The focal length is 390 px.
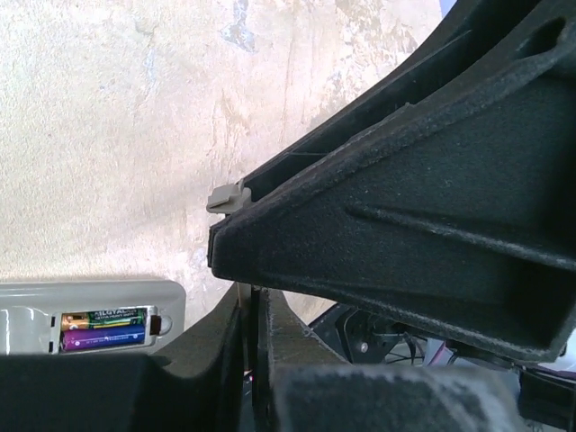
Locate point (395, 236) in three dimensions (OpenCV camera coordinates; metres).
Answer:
(0.024, 0.005, 0.088)

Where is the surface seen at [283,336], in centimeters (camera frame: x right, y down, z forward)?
(-0.1, 2.8, 9.0)

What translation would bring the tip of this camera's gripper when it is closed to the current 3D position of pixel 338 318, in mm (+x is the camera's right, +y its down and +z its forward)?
(60, 71, 218)

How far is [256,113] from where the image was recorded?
30.6 cm

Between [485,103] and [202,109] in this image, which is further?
[202,109]

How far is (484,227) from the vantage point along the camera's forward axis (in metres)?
0.084

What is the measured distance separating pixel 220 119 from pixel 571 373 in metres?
0.327

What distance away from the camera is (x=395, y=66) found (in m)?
0.441

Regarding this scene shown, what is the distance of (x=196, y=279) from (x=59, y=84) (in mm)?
146

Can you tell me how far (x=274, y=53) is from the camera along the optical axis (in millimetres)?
319

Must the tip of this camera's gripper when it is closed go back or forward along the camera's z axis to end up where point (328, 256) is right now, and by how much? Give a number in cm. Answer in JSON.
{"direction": "back", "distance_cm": 5.6}

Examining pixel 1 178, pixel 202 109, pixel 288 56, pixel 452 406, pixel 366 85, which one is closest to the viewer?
pixel 452 406

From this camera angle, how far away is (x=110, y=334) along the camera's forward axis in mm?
210

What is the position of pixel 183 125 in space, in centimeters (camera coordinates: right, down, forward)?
(-7.2, -6.2, 26.3)

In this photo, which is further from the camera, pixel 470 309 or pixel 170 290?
pixel 170 290

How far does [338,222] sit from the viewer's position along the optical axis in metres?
0.088

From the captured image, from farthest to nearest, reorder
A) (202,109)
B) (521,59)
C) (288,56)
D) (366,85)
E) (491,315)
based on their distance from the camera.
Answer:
(366,85) > (288,56) > (202,109) > (491,315) > (521,59)

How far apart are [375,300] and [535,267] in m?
0.035

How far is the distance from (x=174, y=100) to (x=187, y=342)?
21.0 cm

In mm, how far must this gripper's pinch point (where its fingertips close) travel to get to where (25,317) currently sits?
123

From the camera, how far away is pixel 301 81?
13.41 inches

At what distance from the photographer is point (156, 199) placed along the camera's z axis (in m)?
0.249

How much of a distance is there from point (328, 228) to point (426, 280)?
26 mm

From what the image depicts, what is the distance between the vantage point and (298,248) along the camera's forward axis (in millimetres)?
91

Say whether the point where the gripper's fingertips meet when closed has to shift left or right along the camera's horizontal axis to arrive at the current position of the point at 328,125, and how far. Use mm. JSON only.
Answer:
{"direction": "right", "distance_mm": 24}

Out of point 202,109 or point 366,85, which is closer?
point 202,109

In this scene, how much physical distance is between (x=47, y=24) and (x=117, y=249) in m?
0.131
